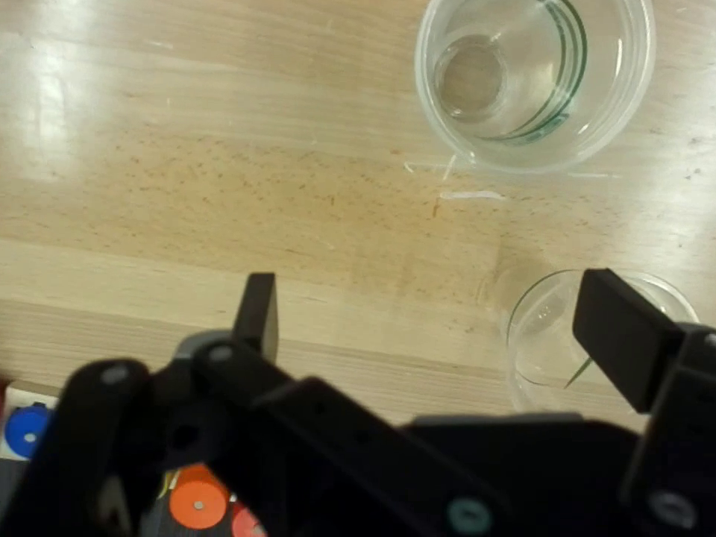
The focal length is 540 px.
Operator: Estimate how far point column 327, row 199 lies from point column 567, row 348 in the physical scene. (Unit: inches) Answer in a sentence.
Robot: Point column 327, row 199 lies at a distance from point column 567, row 348 of about 7.7 in.
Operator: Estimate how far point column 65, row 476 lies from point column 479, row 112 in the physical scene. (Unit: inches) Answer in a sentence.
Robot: Point column 65, row 476 lies at a distance from point column 479, row 112 of about 12.2 in.
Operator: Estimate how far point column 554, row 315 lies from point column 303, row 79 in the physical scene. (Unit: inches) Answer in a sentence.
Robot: Point column 554, row 315 lies at a distance from point column 303, row 79 of about 8.9 in.
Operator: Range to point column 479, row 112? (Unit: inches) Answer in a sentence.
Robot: The distance from the camera to point column 479, row 112 is 13.3 in.
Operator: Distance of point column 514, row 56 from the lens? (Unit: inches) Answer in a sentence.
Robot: The range from the camera to point column 514, row 56 is 12.9 in.
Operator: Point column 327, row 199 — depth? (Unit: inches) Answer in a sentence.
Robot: From the look of it, point column 327, row 199 is 13.8 in from the camera.
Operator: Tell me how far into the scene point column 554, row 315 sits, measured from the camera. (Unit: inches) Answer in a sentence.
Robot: From the viewpoint of this photo, point column 554, row 315 is 14.7 in away.
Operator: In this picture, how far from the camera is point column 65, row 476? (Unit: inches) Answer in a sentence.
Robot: The camera depth at point column 65, row 476 is 3.1 in.
